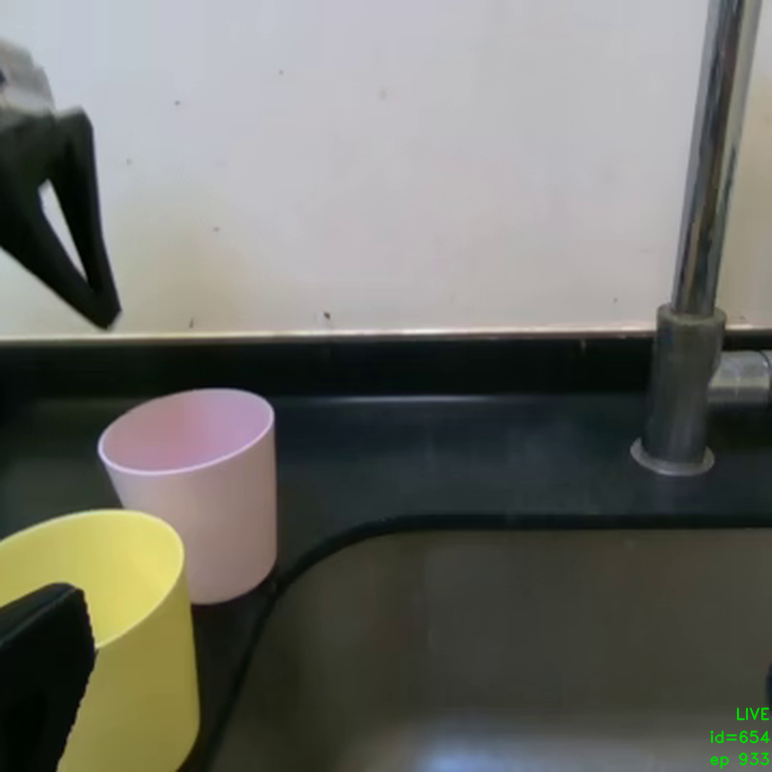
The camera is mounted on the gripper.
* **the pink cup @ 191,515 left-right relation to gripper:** Left
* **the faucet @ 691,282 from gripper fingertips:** 13.2 inches
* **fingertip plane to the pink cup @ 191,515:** 6.6 inches
